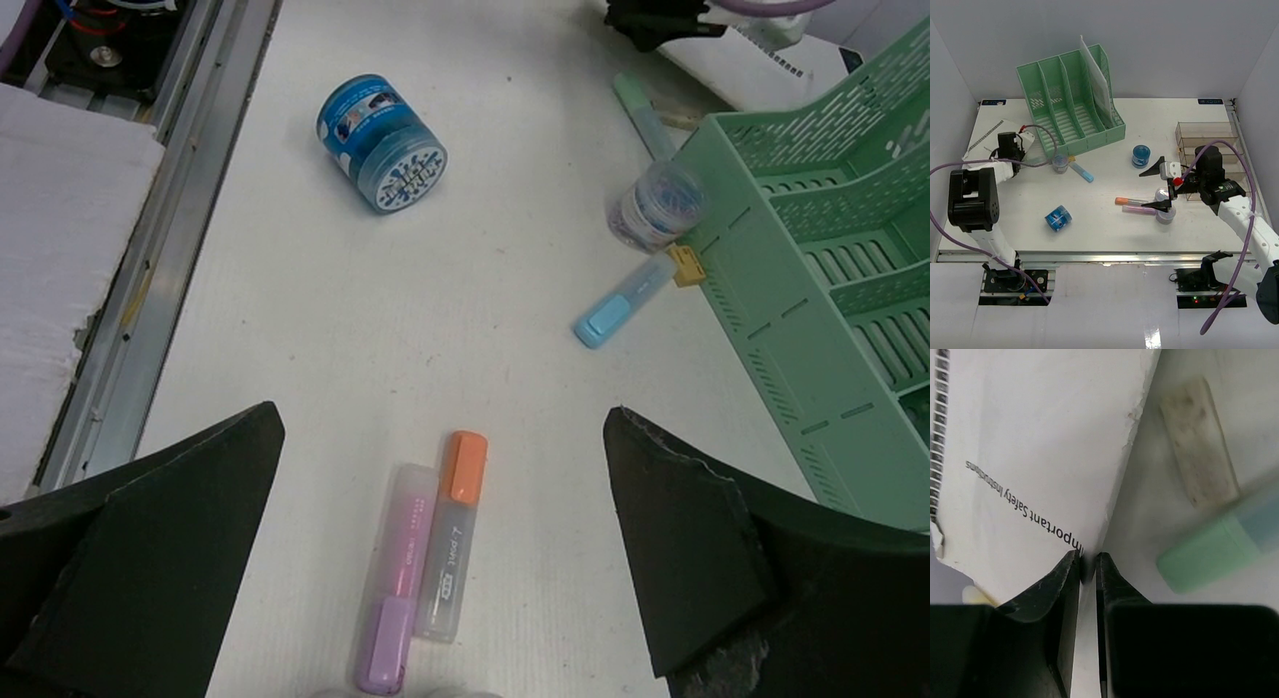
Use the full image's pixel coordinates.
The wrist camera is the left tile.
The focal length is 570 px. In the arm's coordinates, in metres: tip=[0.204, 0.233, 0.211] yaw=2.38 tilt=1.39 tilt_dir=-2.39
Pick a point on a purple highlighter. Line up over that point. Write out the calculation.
Purple highlighter: pixel (394, 583)
Going straight down, the gripper lands at: (346, 547)
Gap right in the image ~ 0.026 m
Gap up in the image ~ -0.020 m
Image right, in the arm's axes = (cos(yaw), sin(yaw)) = (cos(2.38), sin(2.38)) = (-0.724, 0.690)
Image up, in the arm's axes = (-sin(yaw), cos(yaw)) = (-0.690, -0.724)
Move = gap right * image right + gap up * image up = 0.026 * (-0.724, 0.690) + (-0.020) * (-0.690, -0.724) = (-0.005, 0.032) m
New position = tip + move = (0.204, 0.233) + (-0.005, 0.032) = (0.199, 0.265) m
Distance to move = sqrt((-0.005)**2 + 0.032**2) = 0.032 m
Lined up already (within 0.02 m)? 0.032 >= 0.02, so no
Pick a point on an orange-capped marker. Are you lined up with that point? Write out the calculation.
Orange-capped marker: pixel (454, 531)
Going straight down, the gripper lands at: (346, 547)
Gap right in the image ~ 0.058 m
Gap up in the image ~ 0.009 m
Image right, in the arm's axes = (cos(yaw), sin(yaw)) = (cos(2.38), sin(2.38)) = (-0.724, 0.690)
Image up, in the arm's axes = (-sin(yaw), cos(yaw)) = (-0.690, -0.724)
Move = gap right * image right + gap up * image up = 0.058 * (-0.724, 0.690) + 0.009 * (-0.690, -0.724) = (-0.048, 0.034) m
New position = tip + move = (0.204, 0.233) + (-0.048, 0.034) = (0.156, 0.267) m
Distance to move = sqrt((-0.048)**2 + 0.034**2) = 0.059 m
Lined up (within 0.02 m)? 0.059 >= 0.02, so no
